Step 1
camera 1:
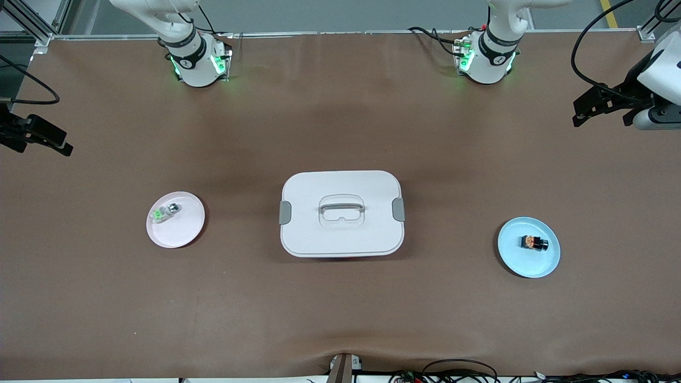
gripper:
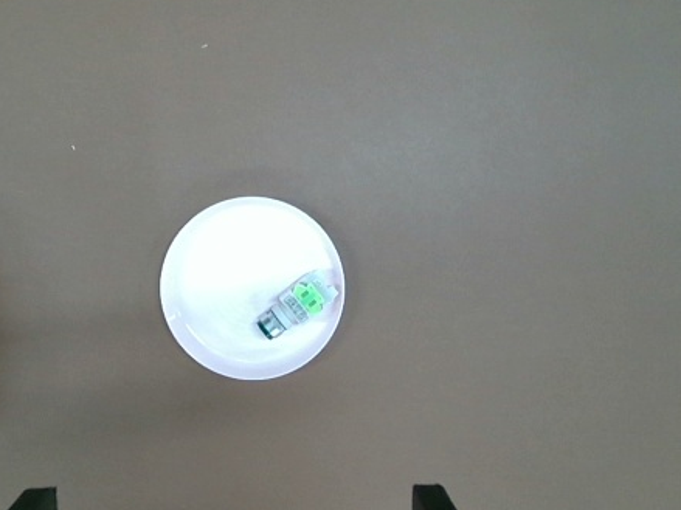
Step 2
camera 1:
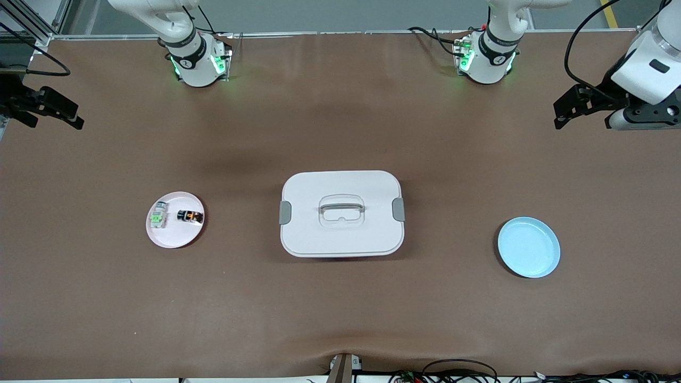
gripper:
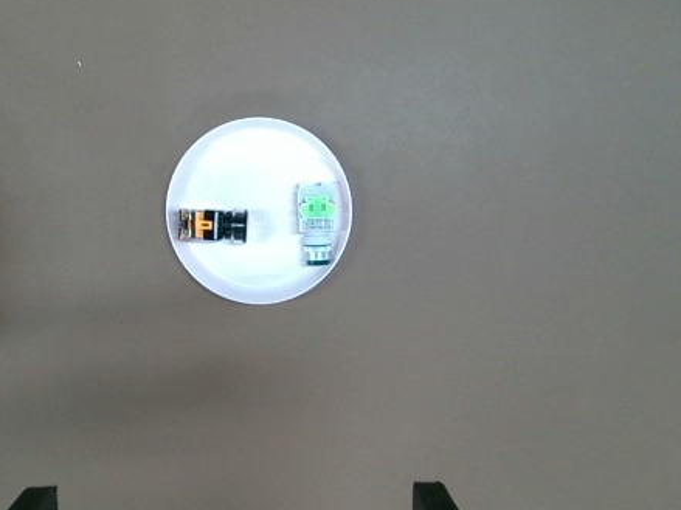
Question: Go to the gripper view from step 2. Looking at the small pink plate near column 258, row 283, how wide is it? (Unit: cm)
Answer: 18.5

